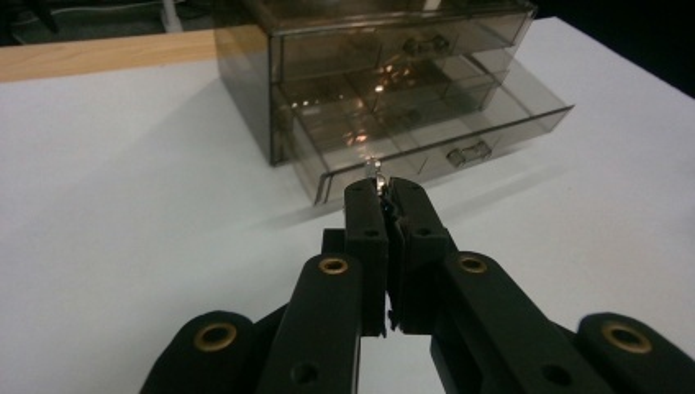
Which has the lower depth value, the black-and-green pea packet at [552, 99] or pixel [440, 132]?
not in frame
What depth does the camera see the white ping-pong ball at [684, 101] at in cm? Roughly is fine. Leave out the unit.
can't see any white ping-pong ball
